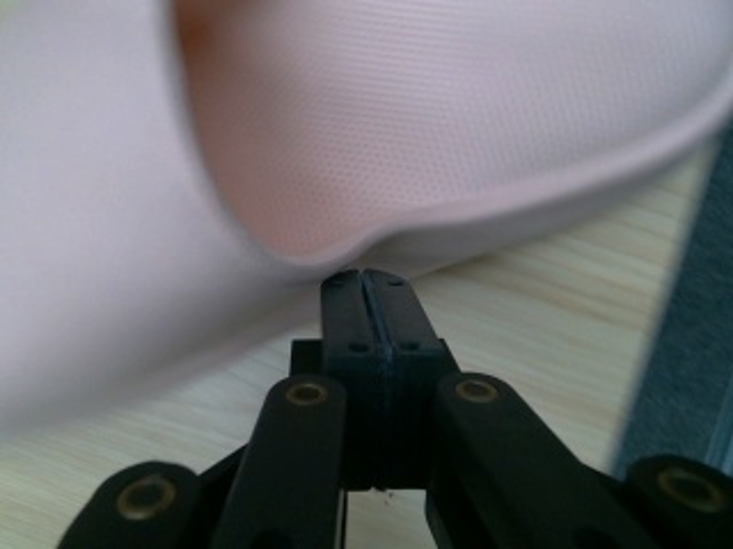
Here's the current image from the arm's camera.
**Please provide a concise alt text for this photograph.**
A black robotic gripper is positioned beside a pale pink item of footwear on a light wood-grain surface.

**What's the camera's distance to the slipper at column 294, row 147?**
approx. 157 millimetres

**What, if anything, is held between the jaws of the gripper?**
Nothing; the jaws appear closed

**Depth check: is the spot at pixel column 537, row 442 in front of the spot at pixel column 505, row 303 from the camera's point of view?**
yes

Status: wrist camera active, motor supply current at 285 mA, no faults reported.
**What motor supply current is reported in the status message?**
The reported motor supply current is 285 mA.

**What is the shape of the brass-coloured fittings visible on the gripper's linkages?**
Round, ring-like

